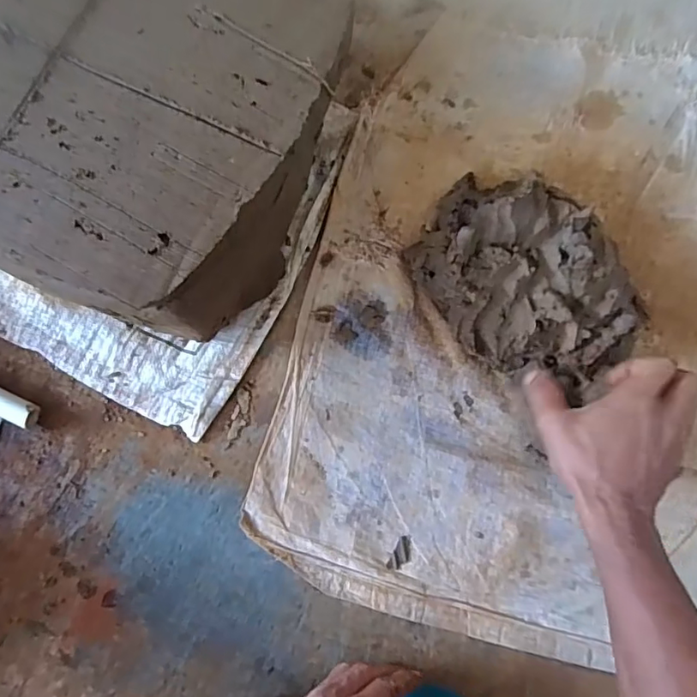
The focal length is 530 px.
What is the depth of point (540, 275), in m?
0.49
